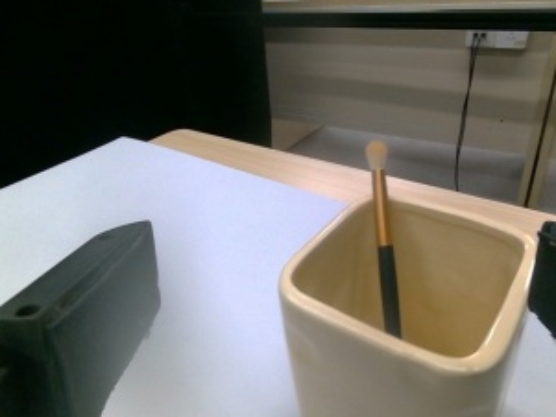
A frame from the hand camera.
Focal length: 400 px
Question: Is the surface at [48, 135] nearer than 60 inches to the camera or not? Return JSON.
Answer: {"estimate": true}

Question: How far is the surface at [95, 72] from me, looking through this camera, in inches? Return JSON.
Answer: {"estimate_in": 38.7}

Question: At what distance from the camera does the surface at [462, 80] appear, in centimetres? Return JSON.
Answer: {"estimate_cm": 126.0}

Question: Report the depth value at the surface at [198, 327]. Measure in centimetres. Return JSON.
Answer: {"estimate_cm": 28.5}

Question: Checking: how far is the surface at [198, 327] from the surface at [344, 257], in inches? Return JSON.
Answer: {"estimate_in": 5.6}

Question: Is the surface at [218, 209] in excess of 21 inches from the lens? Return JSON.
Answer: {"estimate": false}

